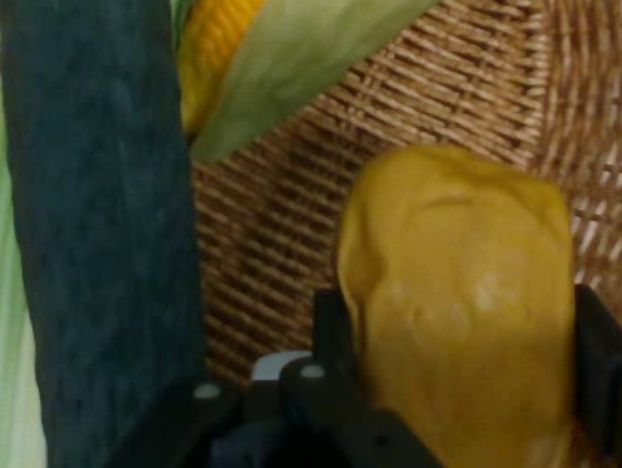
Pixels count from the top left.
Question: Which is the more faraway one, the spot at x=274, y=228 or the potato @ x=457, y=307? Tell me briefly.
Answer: The spot at x=274, y=228.

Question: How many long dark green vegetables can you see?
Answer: There is one long dark green vegetable in view.

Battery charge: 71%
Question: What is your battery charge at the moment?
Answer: My battery charge is 71%.

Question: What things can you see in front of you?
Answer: I can see a long dark green cucumber-like vegetable, corn in its husk, a lumpy yellow potato-like object, a brown woven surface and parts of my black gripper.

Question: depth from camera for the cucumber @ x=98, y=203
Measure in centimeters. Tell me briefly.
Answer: The depth is 19.2 cm.

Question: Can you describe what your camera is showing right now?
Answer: My camera shows a lumpy yellow object between the black fingers of my gripper, above a brown woven surface with a dark green vegetable and some corn in its husk nearby.

